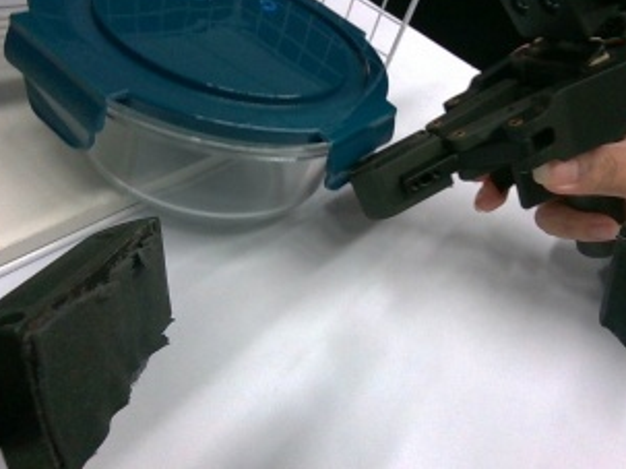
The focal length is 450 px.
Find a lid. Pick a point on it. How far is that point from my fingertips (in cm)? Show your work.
Where the fingertips would meet: pixel (381, 251), depth ≈ 11.4 cm
Lid: pixel (215, 50), depth ≈ 19.4 cm
Ahead = object depth - fingertip depth = 19.4 - 11.4 = 8.0 cm
Right of the fingertips ≈ -6.5 cm
Down from the fingertips ≈ -8.2 cm
Distance = √(ahead² + right² + down²) = √(8.0² + (-6.5)² + (-8.2)²) = 13.2 cm
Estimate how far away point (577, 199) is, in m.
0.231
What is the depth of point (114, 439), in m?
0.148
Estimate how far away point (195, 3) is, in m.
0.210
